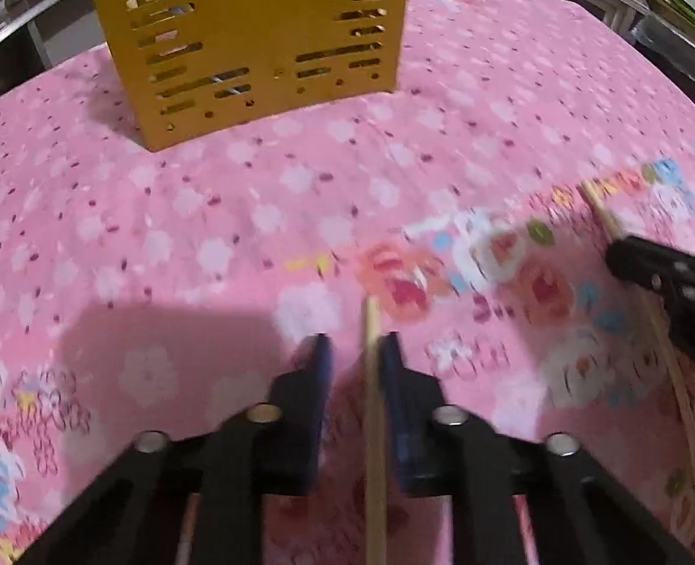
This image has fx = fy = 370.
nearest to cam (the yellow slotted utensil holder @ <248, 19>|the wooden chopstick @ <374, 470>):
The wooden chopstick.
the point at <544, 542> depth (from camera):
5.2 centimetres.
viewer distance to the point at <303, 119>:
18.2 centimetres.
line length the yellow slotted utensil holder @ <248, 19> to the wooden chopstick @ <374, 470>:
18.8 centimetres.
depth reading for the point at <354, 333>:
13.2 centimetres.
the point at <216, 89> or the point at <599, 108> in front:
The point at <216, 89>.
distance from camera to the point at <179, 229>:
14.8 centimetres.
